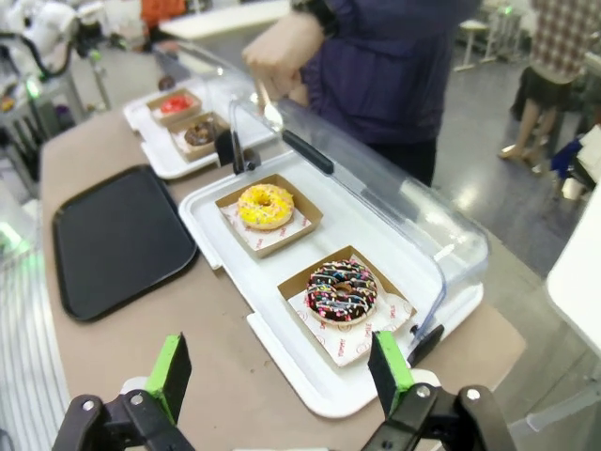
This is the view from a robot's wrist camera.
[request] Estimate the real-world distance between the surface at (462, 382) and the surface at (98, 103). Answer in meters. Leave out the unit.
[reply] 3.28
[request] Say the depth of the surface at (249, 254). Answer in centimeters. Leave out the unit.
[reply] 52
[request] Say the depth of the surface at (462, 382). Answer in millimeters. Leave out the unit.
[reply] 380
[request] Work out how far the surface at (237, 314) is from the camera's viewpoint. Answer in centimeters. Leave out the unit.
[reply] 46
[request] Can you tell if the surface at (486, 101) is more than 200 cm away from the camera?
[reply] Yes.
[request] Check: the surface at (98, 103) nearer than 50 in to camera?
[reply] No.
